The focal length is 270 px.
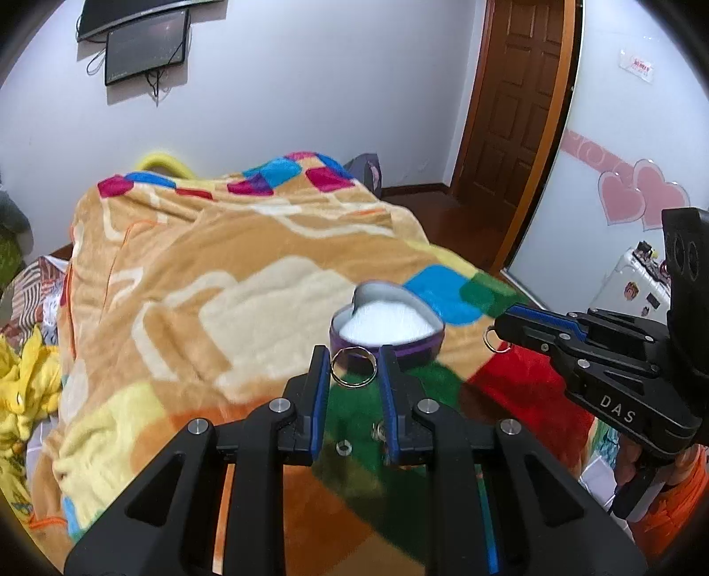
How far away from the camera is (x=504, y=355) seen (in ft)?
0.785

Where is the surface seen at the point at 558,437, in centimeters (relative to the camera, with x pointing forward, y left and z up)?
(17.0, -18.9, -14.1)

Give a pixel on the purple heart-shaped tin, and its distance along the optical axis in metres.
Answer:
(386, 330), 0.244 metres

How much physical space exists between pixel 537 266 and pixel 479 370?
111.4cm

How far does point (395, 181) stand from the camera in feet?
6.198

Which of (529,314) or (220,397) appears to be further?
(220,397)

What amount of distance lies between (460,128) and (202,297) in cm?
219.9

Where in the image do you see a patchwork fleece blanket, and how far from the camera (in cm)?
[213,275], 29.1 cm

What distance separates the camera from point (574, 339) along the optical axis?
110 mm

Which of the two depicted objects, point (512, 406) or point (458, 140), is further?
point (458, 140)

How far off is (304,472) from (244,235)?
0.290 metres

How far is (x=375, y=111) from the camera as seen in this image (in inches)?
55.96

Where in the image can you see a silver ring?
[353,367]

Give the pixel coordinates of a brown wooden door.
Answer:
(519,102)

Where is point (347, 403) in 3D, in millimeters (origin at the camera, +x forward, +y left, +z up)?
(204, 6, -94)

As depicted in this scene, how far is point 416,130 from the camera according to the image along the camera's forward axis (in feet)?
5.478

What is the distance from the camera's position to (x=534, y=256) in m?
1.056

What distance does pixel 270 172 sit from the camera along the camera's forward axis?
2.259 feet

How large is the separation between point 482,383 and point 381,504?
141 mm

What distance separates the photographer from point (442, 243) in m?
1.563

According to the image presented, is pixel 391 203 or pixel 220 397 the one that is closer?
pixel 220 397
